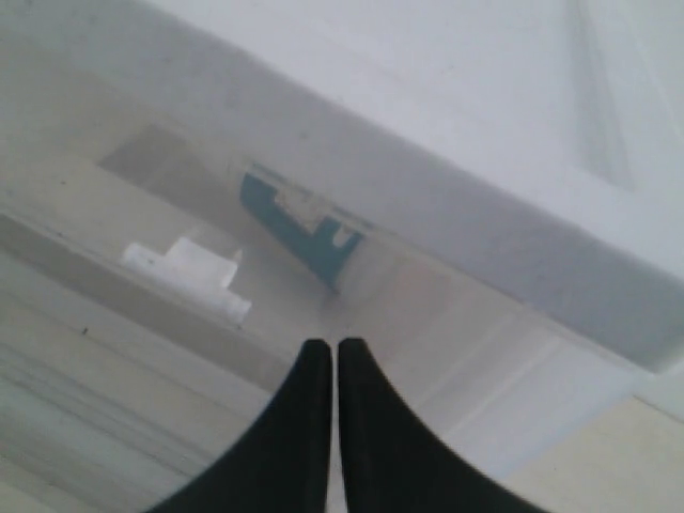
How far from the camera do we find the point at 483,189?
0.082 metres

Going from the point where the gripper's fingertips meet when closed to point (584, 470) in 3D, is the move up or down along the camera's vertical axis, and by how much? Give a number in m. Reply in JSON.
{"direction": "down", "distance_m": 0.124}

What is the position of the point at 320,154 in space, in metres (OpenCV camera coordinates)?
(-0.003, -0.013, 0.086)

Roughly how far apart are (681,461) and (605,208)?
406mm

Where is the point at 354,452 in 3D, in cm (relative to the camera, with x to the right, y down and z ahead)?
(0.2, 3.2, 7.7)

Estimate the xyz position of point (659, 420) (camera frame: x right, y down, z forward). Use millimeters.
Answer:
(248, 144, 413)

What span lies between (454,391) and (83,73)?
4.09 inches

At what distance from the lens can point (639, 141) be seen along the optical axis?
0.381 feet

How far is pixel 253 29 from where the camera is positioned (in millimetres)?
84

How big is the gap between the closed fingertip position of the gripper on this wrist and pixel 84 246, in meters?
0.075

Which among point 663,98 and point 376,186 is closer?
point 376,186

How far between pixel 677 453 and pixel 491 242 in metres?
0.414

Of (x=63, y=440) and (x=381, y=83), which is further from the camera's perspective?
(x=63, y=440)

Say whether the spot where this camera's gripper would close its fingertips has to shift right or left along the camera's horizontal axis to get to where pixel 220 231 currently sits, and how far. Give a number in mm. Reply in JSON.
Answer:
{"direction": "left", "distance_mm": 34}

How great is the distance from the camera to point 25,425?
0.206 metres

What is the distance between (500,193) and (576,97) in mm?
60

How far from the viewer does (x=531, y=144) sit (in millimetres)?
95

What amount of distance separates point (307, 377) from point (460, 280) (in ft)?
0.108

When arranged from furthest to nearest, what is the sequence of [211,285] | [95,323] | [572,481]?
[572,481] > [95,323] > [211,285]

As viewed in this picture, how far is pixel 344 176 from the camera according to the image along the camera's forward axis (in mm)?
87

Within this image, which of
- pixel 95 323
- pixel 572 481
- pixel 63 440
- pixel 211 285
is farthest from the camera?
pixel 572 481

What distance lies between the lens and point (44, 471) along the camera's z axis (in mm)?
228

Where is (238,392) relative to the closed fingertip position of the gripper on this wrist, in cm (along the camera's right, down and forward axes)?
(-2.8, 1.2, 2.6)

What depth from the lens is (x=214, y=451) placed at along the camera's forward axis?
182 mm

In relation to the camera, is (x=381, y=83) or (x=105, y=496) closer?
(x=381, y=83)

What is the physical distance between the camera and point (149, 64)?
8.5cm

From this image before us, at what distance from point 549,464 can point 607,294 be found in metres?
0.309
